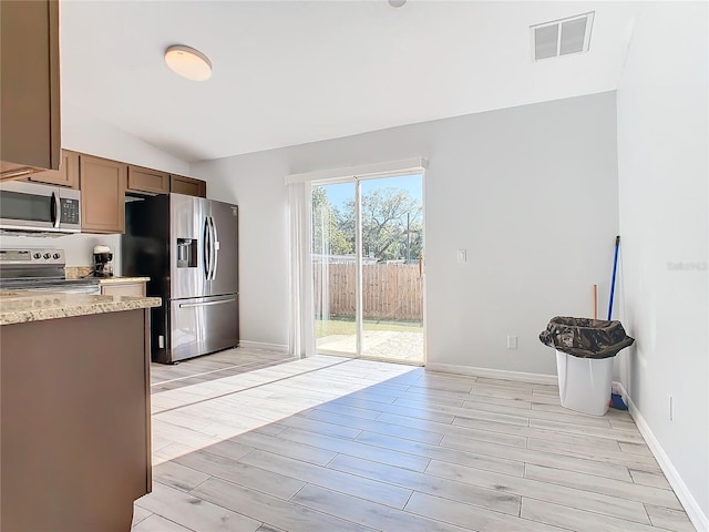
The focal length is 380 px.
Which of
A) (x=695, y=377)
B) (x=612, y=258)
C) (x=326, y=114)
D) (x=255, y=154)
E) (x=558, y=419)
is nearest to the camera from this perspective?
(x=695, y=377)

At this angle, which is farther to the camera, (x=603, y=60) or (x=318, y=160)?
(x=318, y=160)

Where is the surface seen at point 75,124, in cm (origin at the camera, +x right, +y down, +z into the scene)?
(-298, -151, 402)

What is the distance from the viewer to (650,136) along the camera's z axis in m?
2.24

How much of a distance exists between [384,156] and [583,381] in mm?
2761

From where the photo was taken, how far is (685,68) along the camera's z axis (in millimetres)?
1725

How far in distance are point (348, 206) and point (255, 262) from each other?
1.45 metres

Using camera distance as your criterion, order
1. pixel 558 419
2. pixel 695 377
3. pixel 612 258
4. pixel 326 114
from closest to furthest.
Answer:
pixel 695 377 → pixel 558 419 → pixel 612 258 → pixel 326 114

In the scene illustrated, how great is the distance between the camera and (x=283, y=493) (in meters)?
1.81

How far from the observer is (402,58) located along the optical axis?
9.71 feet

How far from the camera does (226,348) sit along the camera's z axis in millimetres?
4738

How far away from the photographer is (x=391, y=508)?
66.6 inches

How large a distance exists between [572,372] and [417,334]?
1.64 metres

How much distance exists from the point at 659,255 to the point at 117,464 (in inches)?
110

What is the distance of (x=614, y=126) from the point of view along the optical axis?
10.3 ft

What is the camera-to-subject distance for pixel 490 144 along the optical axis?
3578mm

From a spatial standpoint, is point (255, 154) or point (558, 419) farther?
point (255, 154)

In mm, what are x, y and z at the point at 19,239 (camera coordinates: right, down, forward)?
(-3263, -253, 3656)

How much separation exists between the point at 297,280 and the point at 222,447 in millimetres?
2429

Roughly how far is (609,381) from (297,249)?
326 centimetres

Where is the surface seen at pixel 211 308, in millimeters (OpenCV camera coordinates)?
(-1727, 513, 4520)

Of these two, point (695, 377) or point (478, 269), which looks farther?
point (478, 269)

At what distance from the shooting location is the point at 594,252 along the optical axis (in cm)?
322
